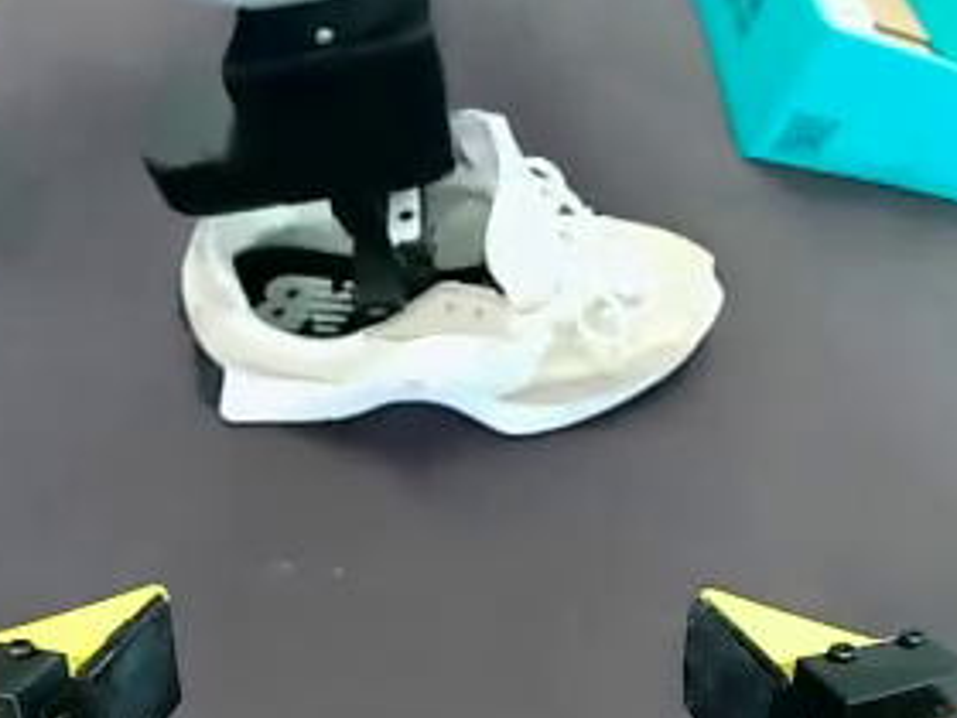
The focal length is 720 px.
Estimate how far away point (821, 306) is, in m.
0.45
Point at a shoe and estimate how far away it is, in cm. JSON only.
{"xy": [558, 306], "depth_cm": 32.6}
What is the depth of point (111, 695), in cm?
8.5
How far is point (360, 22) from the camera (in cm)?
18.9
